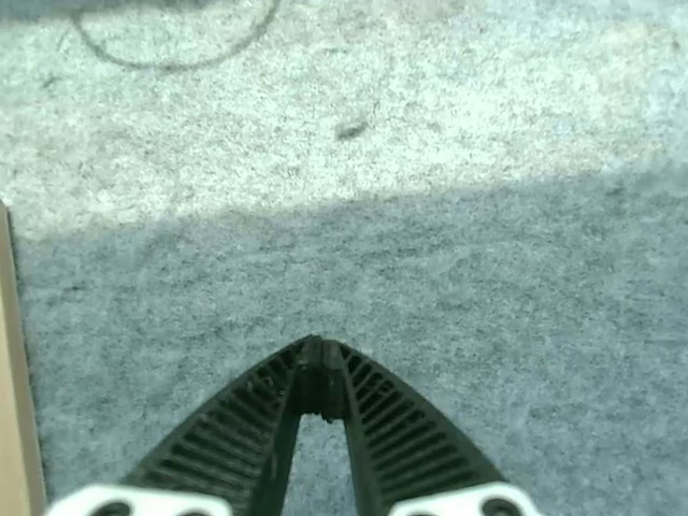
How far apart, point to point, are the surface at (450, 449) and the surface at (91, 186)? Measure in cm.
About 16 centimetres
Order the surface at (450, 449) and the surface at (131, 198) by distance to the camera: which is closest?
The surface at (450, 449)
If I'm looking through this camera, how far away is the surface at (518, 176)? Measure in cm.
About 18 centimetres
